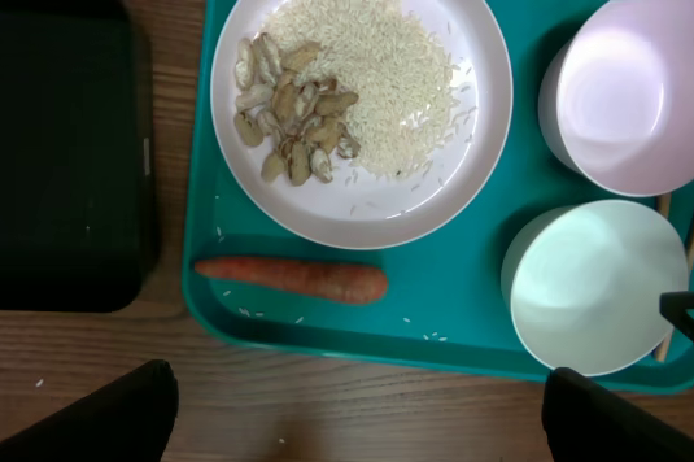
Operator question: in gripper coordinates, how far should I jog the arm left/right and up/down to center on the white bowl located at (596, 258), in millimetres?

174 mm right, 81 mm down

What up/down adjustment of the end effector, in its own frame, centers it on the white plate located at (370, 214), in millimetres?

43 mm down

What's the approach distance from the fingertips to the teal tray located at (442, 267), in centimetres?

19.4 cm

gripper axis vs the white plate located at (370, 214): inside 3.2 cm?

No

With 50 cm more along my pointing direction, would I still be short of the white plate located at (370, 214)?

No

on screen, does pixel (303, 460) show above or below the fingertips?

Below

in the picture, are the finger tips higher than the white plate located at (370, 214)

No

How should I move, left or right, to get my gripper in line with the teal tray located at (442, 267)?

Right

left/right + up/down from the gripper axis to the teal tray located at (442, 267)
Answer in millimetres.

59 mm right, 84 mm down

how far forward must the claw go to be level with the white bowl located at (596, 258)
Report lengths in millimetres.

202 mm

